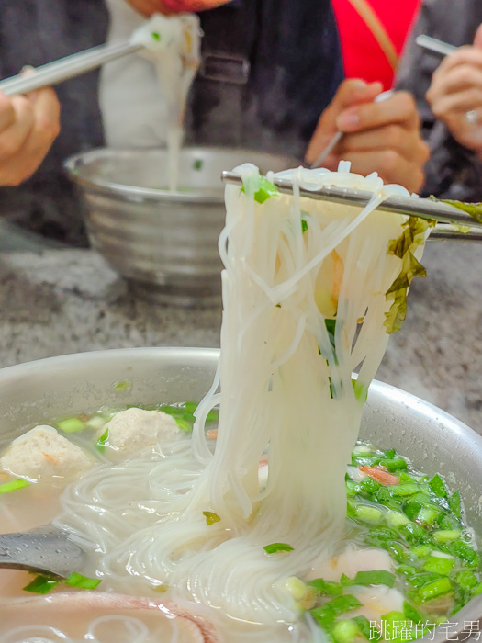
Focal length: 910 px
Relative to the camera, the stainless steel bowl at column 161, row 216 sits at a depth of 25 in.
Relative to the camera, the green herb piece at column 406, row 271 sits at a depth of 15 in.
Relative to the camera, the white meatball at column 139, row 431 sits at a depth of 18 in.
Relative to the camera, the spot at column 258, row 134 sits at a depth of 35 in.
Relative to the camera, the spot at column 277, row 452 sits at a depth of 16 in.
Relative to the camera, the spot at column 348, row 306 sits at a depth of 15 in.
